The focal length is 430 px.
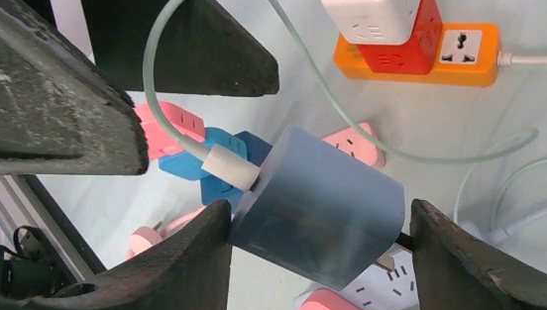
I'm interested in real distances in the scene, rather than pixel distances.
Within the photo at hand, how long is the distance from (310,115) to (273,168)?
0.36 m

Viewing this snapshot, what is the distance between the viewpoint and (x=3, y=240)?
2.338 ft

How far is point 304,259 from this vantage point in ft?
0.43

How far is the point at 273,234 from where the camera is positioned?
0.13 meters

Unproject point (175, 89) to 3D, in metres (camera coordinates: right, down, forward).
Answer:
(-0.036, -0.024, 0.164)

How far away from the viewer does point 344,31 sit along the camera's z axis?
1.097 feet

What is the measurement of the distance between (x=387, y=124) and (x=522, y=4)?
0.560ft

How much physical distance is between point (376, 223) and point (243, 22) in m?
0.50

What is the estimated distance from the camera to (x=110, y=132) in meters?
0.09

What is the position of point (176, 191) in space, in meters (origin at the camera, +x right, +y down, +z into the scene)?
(-0.118, 0.046, 0.549)

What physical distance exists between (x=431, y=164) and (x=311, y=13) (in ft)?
0.81

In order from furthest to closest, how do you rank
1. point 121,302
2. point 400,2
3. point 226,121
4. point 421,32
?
point 226,121, point 421,32, point 400,2, point 121,302

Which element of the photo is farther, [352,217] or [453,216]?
[453,216]

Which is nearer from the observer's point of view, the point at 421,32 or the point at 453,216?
the point at 421,32

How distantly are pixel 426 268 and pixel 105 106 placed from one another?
88mm

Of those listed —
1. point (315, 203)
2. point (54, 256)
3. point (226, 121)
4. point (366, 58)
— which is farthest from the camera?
point (54, 256)

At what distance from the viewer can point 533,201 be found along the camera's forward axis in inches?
12.93

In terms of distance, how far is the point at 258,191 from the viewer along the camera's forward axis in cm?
12.3

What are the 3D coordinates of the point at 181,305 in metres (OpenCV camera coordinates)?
(-0.017, 0.029, 0.084)

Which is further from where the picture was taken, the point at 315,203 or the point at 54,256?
the point at 54,256

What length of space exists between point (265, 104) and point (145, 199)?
204mm

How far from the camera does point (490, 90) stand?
0.37 m

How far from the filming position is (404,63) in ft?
1.21
